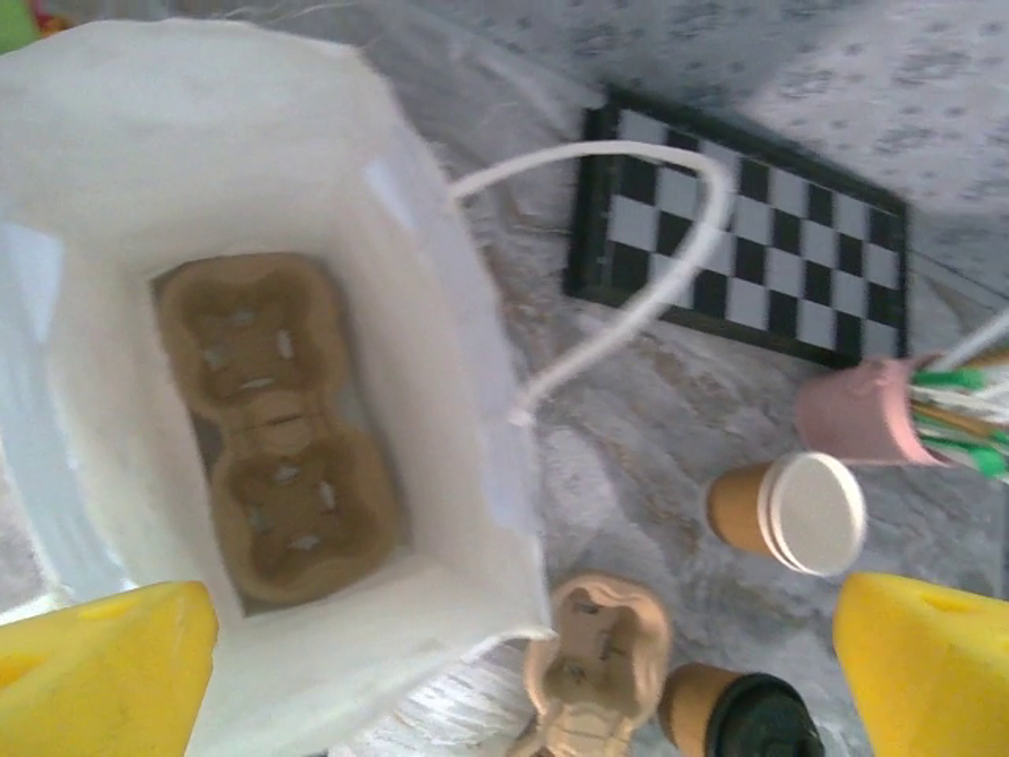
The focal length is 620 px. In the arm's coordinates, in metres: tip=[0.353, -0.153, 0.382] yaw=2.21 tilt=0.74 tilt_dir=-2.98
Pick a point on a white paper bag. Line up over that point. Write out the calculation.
White paper bag: pixel (457, 395)
Where the gripper would land: (318, 525)
Error right in the image: about 0.038 m
Error up in the image: about 0.061 m
Image right, in the arm's axes = (cos(yaw), sin(yaw)) = (cos(2.21), sin(2.21)) = (-0.597, 0.803)
Image up, in the arm's axes = (-sin(yaw), cos(yaw)) = (-0.803, -0.597)
Move = error right * image right + error up * image up = 0.038 * (-0.597, 0.803) + 0.061 * (-0.803, -0.597) = (-0.072, -0.006) m
New position = tip + move = (0.353, -0.153) + (-0.072, -0.006) = (0.281, -0.159) m
Distance to move = sqrt((-0.072)^2 + (-0.006)^2) = 0.072 m
Lined up already (within 0.02 m)? 0.072 >= 0.02, so no
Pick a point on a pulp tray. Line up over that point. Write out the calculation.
Pulp tray: pixel (276, 426)
Where the gripper would land: (318, 525)
Error right in the image: about -0.032 m
Error up in the image: about 0.061 m
Image right, in the arm's axes = (cos(yaw), sin(yaw)) = (cos(2.21), sin(2.21)) = (-0.597, 0.803)
Image up, in the arm's axes = (-sin(yaw), cos(yaw)) = (-0.803, -0.597)
Move = error right * image right + error up * image up = -0.032 * (-0.597, 0.803) + 0.061 * (-0.803, -0.597) = (-0.030, -0.062) m
New position = tip + move = (0.353, -0.153) + (-0.030, -0.062) = (0.323, -0.215) m
Distance to move = sqrt((-0.030)^2 + (-0.062)^2) = 0.069 m
Lined up already (within 0.02 m)? 0.069 >= 0.02, so no
